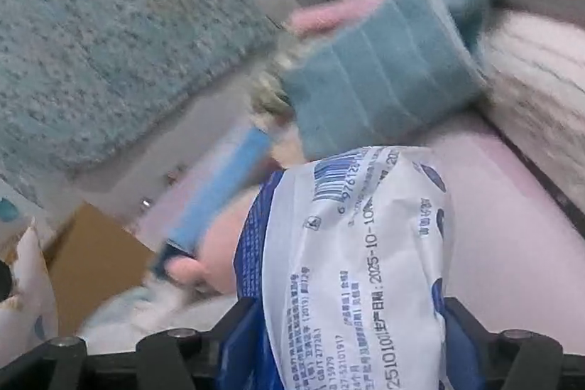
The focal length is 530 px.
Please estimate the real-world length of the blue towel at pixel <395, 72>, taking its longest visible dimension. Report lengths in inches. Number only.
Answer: 6.7
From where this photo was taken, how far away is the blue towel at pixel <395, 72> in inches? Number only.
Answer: 14.3
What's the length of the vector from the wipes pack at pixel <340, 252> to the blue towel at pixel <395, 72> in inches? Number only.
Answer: 10.1
